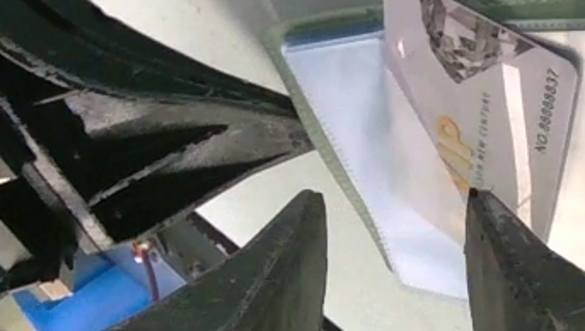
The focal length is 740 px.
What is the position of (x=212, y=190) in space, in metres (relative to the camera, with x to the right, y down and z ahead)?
(-0.026, 0.008, 0.260)

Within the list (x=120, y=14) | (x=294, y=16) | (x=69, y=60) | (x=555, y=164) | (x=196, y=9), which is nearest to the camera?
(x=555, y=164)

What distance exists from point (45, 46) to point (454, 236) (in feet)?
0.417

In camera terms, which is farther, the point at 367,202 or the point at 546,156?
the point at 367,202

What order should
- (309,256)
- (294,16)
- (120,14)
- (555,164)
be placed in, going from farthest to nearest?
1. (120,14)
2. (294,16)
3. (555,164)
4. (309,256)

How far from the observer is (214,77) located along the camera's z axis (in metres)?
0.245

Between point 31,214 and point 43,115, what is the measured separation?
3.5 cm

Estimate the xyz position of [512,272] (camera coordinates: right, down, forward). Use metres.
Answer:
(0.029, 0.014, 0.095)

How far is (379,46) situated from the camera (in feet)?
0.642

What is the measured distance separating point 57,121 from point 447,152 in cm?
11.5

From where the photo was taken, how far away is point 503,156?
17.9cm

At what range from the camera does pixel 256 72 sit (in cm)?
28.7

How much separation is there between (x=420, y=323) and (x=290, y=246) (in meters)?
0.208

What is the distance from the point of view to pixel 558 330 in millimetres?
76

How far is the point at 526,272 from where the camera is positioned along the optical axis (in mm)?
95

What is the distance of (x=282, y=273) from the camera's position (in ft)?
0.326

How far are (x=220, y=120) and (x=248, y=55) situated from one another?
5.0cm

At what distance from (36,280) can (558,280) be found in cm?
18.4

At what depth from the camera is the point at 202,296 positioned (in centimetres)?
9.3

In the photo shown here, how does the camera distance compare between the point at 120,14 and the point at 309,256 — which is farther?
the point at 120,14

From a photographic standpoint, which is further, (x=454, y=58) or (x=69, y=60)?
(x=69, y=60)

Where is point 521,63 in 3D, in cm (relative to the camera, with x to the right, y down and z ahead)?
(5.1, -2.3, 15.9)

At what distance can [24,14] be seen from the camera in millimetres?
208
